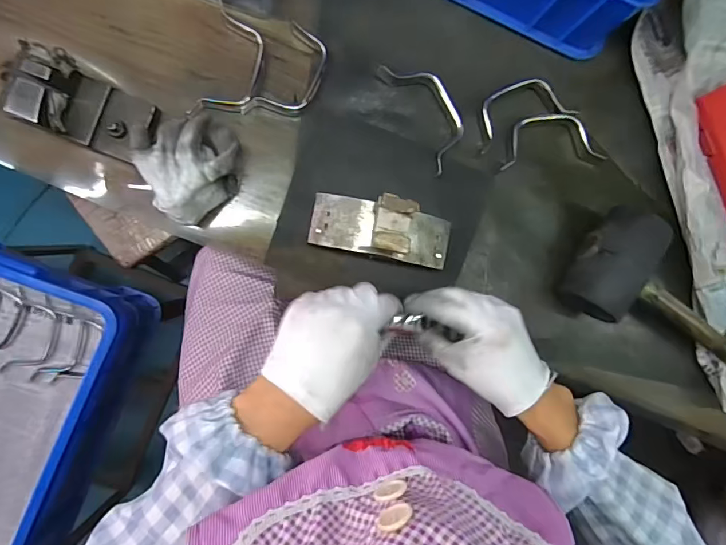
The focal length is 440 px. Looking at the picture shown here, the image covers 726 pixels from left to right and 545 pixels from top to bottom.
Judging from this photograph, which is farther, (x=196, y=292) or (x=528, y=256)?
(x=196, y=292)

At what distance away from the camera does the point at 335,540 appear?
0.799 feet

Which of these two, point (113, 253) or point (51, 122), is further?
point (113, 253)

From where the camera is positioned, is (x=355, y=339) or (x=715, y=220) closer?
(x=355, y=339)

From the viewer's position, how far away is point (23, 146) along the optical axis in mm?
433

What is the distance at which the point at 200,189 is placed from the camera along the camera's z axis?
411mm

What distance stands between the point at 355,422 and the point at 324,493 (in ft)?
0.479

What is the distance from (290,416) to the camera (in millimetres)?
320

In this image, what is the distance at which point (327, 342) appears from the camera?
0.311 meters

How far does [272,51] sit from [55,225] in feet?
3.267

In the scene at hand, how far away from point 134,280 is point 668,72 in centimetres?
119.7

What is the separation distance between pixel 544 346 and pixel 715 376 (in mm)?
214

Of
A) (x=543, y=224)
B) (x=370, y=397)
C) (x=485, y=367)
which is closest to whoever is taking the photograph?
(x=485, y=367)

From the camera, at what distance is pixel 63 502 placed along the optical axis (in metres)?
0.632

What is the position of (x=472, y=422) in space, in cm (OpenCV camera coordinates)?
(12.4, 17.0, 49.6)

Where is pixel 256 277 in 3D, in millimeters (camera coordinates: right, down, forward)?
(-137, 7, 567)

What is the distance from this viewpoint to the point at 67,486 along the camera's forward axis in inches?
24.91

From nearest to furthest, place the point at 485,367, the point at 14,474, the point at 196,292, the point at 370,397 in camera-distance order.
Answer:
1. the point at 485,367
2. the point at 370,397
3. the point at 196,292
4. the point at 14,474

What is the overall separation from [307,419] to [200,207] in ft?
0.763

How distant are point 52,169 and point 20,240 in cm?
88.7

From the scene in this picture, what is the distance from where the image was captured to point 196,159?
396 millimetres

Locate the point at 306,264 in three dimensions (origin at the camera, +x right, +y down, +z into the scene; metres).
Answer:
(-0.061, -0.009, 0.475)

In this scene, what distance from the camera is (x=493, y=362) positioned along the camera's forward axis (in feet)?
1.160
